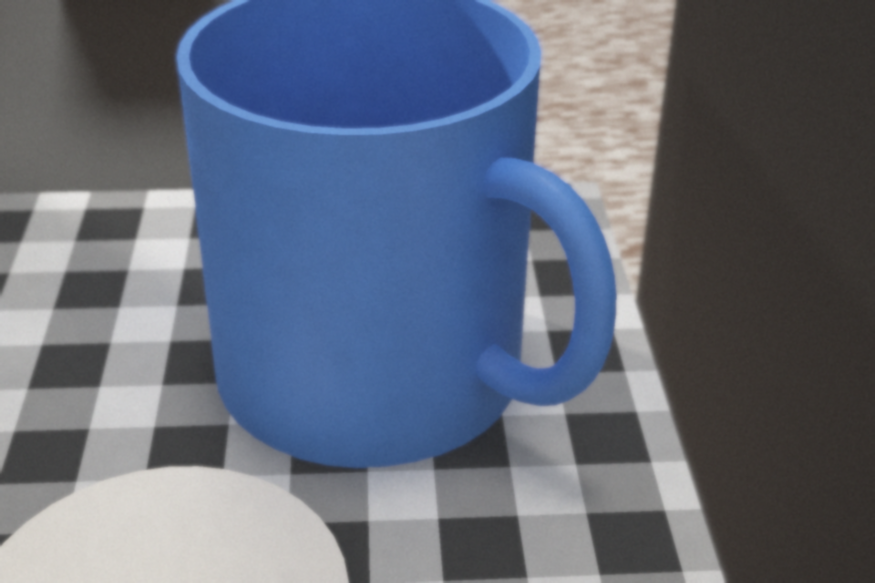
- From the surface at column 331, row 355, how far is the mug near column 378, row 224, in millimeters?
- around 42 millimetres
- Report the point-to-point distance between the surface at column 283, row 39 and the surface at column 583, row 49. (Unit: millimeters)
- around 2101 millimetres
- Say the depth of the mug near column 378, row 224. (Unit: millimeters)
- around 286 millimetres
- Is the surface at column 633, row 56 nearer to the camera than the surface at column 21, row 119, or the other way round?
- the surface at column 21, row 119
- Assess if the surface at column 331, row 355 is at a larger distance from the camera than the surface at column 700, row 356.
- no
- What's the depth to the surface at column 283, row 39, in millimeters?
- around 345 millimetres
